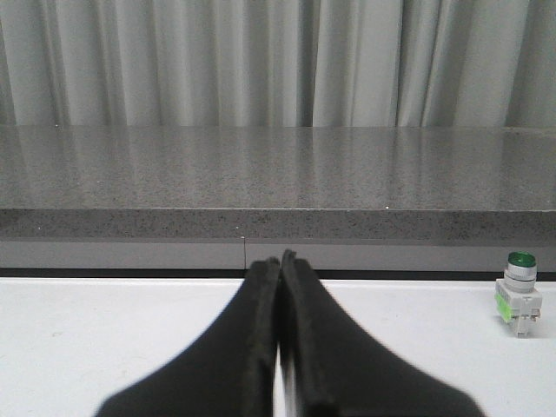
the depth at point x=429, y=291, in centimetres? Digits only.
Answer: 52.3
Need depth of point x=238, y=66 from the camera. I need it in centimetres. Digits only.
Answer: 108.3
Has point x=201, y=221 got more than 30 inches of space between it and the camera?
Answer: No.
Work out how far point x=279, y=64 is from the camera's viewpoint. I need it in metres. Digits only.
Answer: 1.100
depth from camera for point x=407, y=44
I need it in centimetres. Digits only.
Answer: 106.3
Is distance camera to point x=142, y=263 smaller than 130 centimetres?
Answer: Yes.
